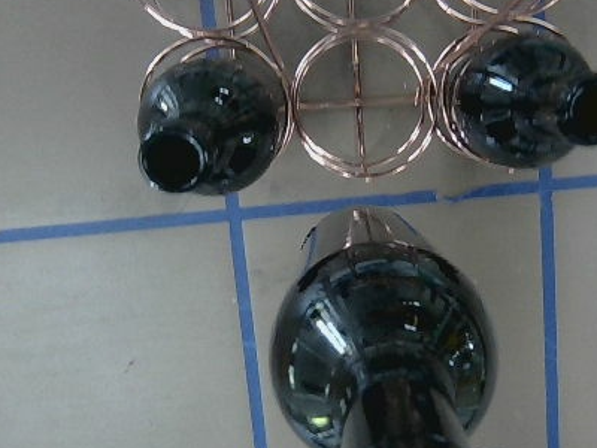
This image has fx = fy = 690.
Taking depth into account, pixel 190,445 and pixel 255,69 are 32.7 centimeters apart.
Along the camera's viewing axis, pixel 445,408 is 15.2 centimeters out.
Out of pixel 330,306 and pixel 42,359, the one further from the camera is pixel 42,359.
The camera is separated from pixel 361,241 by 23.0 centimeters.
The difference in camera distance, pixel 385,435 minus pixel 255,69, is -23.2 centimeters.
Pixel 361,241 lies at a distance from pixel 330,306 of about 3.4 centimeters.
